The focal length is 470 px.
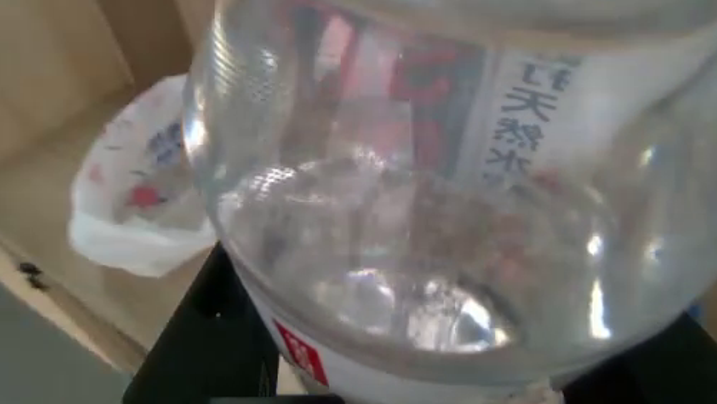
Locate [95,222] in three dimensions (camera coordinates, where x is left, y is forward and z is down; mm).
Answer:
(303, 535, 24)

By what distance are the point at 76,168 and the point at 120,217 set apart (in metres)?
0.26

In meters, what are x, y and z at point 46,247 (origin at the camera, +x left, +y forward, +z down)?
(0.434, 0.647, 0.063)

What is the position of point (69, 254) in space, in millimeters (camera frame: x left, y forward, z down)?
(394, 635, 71)

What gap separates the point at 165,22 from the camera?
848 mm

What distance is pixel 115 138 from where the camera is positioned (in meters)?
0.56

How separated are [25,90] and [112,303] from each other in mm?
397

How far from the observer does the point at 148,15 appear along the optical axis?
32.15 inches

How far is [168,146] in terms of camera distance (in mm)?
637

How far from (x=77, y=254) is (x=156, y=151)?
0.18 metres

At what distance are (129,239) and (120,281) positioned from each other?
8.4 cm

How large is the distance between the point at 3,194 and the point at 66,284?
25.0 cm

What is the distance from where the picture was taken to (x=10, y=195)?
2.376 ft

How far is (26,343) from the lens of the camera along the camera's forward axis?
56.15 inches

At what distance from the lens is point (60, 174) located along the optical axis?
0.75m

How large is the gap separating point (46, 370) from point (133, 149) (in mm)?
1139

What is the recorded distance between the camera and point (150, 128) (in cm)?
60.5

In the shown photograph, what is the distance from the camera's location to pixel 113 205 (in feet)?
1.81
